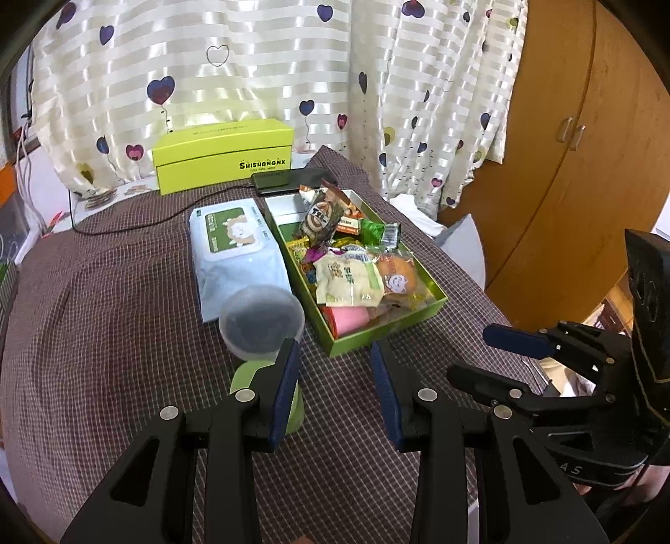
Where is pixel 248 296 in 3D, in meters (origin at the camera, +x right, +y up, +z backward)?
(-0.070, -0.013, -0.208)

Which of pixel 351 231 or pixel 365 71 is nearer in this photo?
pixel 351 231

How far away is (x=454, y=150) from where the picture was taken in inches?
30.24

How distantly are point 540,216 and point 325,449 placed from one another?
949 millimetres

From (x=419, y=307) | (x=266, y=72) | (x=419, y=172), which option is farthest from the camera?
(x=419, y=172)

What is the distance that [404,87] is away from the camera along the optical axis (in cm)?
53.6

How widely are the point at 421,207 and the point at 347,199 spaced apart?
801 mm

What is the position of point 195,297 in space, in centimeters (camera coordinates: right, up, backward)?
(-15.6, -1.9, -26.4)

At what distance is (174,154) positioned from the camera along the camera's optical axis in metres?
0.358

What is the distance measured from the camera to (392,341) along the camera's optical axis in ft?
0.885

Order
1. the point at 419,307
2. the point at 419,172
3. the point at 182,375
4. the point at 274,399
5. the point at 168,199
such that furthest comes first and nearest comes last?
1. the point at 419,172
2. the point at 168,199
3. the point at 419,307
4. the point at 182,375
5. the point at 274,399

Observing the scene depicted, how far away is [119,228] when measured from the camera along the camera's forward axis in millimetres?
310

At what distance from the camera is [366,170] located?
0.687m

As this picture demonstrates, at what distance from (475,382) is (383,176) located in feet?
2.113

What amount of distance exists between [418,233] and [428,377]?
25.3 centimetres

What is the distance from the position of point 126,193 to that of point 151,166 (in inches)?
3.59

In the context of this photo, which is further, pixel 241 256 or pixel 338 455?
pixel 241 256

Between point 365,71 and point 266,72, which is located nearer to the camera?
point 266,72

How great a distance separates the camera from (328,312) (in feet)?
0.740

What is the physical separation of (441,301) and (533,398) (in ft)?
0.604

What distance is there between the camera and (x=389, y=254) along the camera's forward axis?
0.945ft

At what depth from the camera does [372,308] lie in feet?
0.863

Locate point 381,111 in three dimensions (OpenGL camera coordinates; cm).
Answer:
(11.6, 40.3, -51.2)
